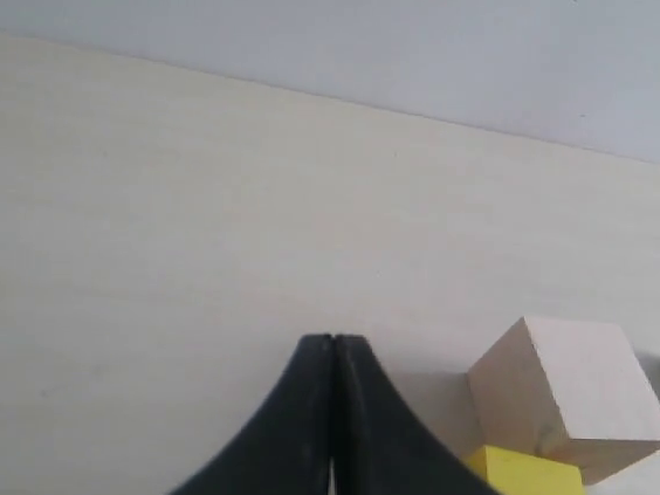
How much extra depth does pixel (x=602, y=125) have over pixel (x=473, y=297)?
Roughly 20.2 centimeters.
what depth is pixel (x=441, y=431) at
Roughly 39.1 centimeters.
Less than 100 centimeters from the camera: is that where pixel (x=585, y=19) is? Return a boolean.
True
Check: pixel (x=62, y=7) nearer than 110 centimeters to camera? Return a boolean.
True
